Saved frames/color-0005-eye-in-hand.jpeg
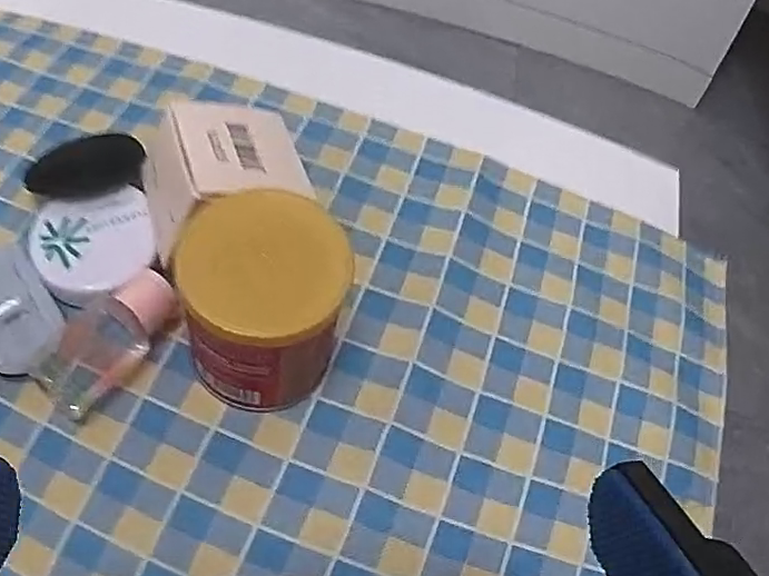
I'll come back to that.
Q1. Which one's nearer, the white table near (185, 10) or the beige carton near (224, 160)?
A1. Closer: the beige carton

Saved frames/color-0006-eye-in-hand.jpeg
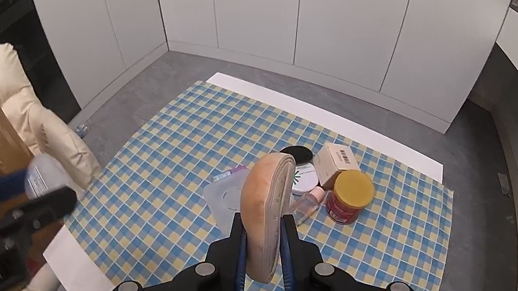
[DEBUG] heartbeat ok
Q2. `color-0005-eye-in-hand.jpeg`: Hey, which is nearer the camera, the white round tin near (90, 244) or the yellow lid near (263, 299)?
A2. Looks like the yellow lid.

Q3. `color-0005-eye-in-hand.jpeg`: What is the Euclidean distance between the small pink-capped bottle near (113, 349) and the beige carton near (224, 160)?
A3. It comes to 8.1 centimetres.

